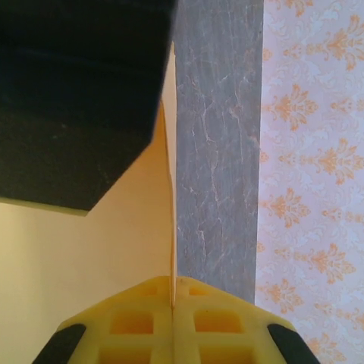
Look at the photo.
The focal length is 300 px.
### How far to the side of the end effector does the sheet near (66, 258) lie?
left 5.7 centimeters

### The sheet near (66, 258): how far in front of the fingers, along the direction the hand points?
about 5.1 centimeters

